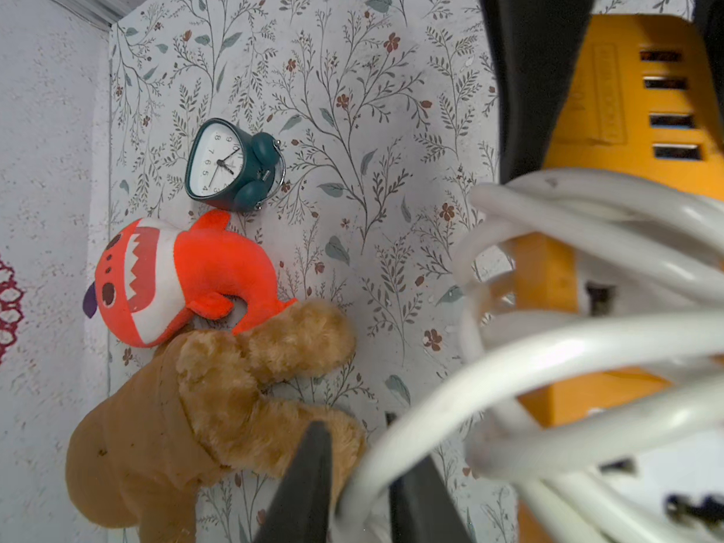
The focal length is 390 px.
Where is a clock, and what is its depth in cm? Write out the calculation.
Position in the image: (234, 166)
Opposite edges: (189, 154), (280, 182)
Apparent size = √((280 − 189)² + (182 − 154)²) = 95 px
Actual size ≈ 10.7 cm
Depth = focal length × actual size / apparent size = 390 × 10.7 / 95 = 43.9 cm
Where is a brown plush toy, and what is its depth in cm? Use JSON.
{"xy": [188, 425], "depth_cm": 29.9}
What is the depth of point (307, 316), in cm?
33.3
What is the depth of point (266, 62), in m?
0.480
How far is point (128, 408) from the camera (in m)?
0.339
